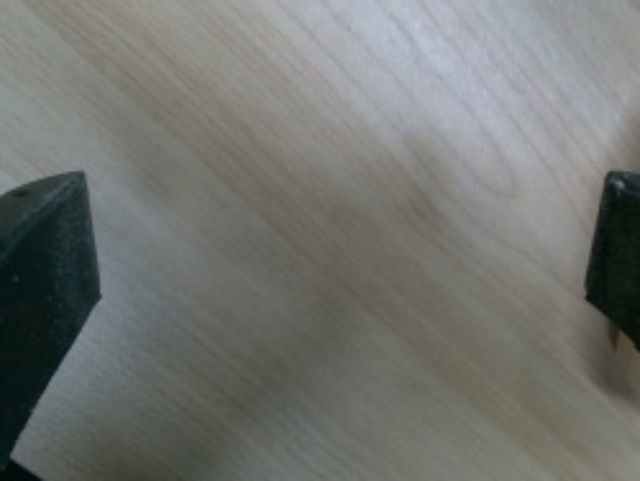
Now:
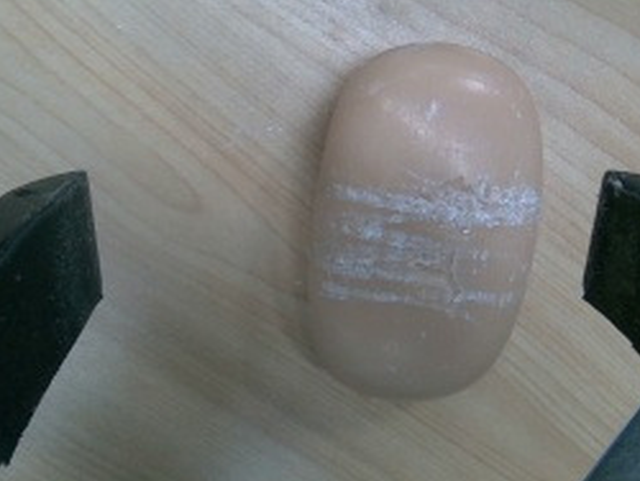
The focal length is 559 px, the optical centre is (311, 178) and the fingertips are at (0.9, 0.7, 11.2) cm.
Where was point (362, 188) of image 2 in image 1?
out of view
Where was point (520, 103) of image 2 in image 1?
out of view
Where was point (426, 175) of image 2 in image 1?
out of view
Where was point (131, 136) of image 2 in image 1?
[460, 101]
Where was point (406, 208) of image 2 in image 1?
out of view
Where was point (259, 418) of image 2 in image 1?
[522, 432]
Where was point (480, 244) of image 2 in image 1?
out of view
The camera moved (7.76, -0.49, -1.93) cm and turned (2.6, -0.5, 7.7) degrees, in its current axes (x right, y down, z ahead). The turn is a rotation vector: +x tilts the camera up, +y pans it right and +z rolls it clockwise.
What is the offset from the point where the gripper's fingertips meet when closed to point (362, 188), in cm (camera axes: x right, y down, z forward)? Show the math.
Match in image 1: out of view, so can't triangulate
Estimated depth ≈ 13.2 cm
Right of the camera = (x - centre x) · depth / focal length = (362 - 311) · 13.2 / 559 = 1.2 cm
Down from the camera = (y - centre y) · depth / focal length = (188 - 178) · 13.2 / 559 = 0.2 cm
Offset = (right, down, depth) - fingertips = (1.2, 0.2, 13.2) - (0.9, 0.7, 11.2) = (0.3, -0.5, 2.0) cm
Between the fingers? no
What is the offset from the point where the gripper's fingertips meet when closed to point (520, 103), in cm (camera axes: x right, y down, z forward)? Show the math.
Match in image 1: out of view, so can't triangulate
Estimated depth ≈ 13.5 cm
Right of the camera = (x - centre x) · depth / focal length = (520 - 311) · 13.5 / 559 = 5.0 cm
Down from the camera = (y - centre y) · depth / focal length = (103 - 178) · 13.5 / 559 = -1.8 cm
Offset = (right, down, depth) - fingertips = (5.0, -1.8, 13.5) - (0.9, 0.7, 11.2) = (4.1, -2.5, 2.3) cm
Between the fingers? no
